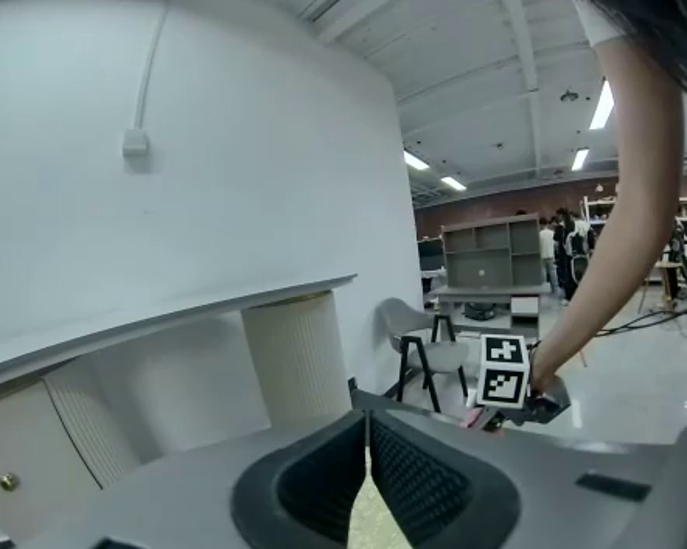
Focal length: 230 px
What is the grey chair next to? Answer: The grey chair is next to the white wall.
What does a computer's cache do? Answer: It keeps frequently used data close at hand so it can be accessed faster.
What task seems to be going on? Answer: Someone seems to be using hand-held grippers to handle a thin, pale yellowish item.
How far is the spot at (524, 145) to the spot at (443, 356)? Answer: Around 4.26 meters, point to point.
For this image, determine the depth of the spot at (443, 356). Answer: About 1.30 meters.
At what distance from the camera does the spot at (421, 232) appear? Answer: It's about 5.92 meters away.
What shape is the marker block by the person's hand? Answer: Roughly a cube
